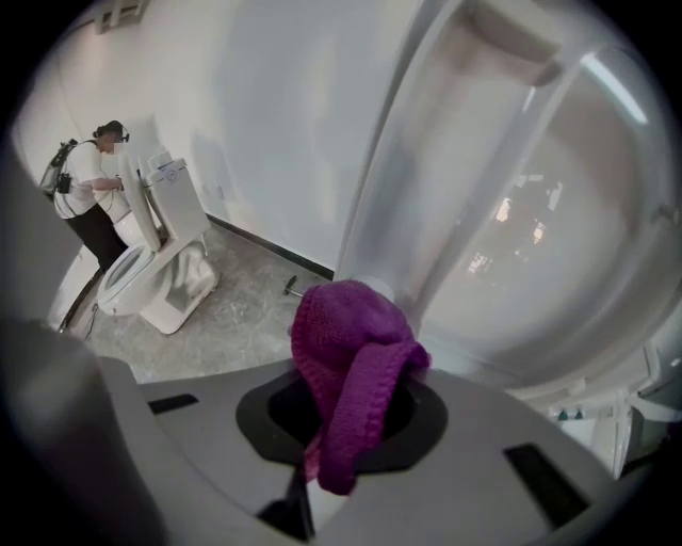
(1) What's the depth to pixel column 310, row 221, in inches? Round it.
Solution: 28 in.
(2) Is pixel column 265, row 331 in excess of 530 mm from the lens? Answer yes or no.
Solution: Yes.
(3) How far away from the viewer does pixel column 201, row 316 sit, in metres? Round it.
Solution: 0.72 m.
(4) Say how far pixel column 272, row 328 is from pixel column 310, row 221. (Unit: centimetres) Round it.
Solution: 55 cm.
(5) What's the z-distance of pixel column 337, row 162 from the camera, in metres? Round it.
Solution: 0.46 m.
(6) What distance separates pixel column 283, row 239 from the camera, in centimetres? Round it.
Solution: 91 cm.
